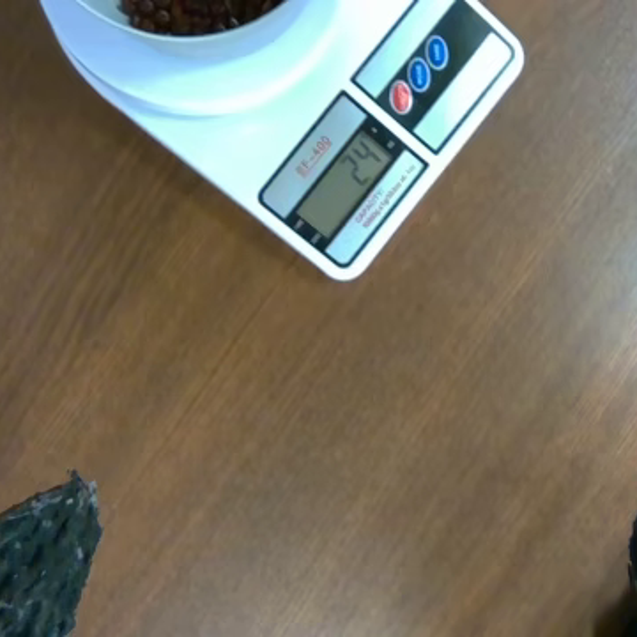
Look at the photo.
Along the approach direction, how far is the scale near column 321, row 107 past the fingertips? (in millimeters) 223 millimeters
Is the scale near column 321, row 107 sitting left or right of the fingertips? left
